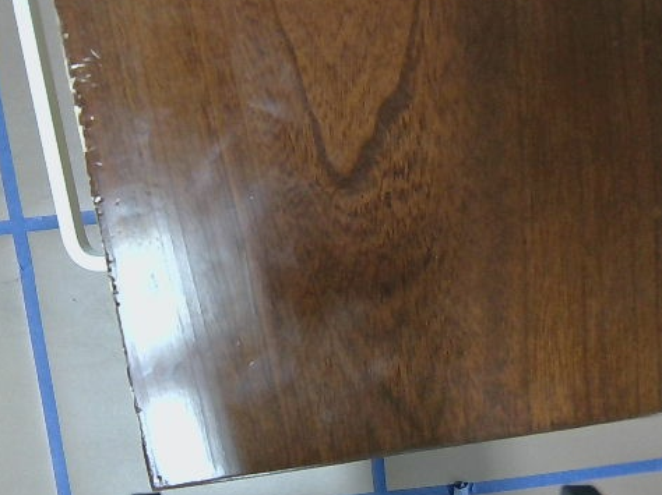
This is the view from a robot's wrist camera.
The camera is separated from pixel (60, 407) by 47 centimeters.
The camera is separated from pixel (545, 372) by 27 centimeters.
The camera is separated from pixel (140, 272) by 26 centimeters.
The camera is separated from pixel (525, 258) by 26 centimeters.
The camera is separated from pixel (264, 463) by 27 centimeters.
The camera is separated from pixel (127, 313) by 26 centimeters.
